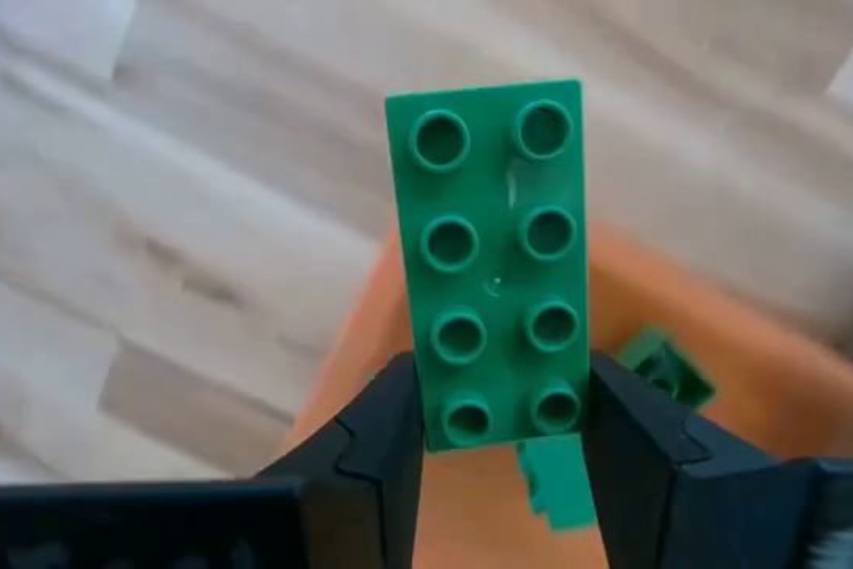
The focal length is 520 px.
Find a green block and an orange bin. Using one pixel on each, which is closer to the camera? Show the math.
Green block: pixel (485, 143), depth ≈ 8.1 cm
Orange bin: pixel (804, 403), depth ≈ 21.8 cm
Compare the depths: 8.1 < 21.8
Answer: green block
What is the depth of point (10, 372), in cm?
23.6
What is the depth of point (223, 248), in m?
0.220
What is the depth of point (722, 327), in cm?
21.4
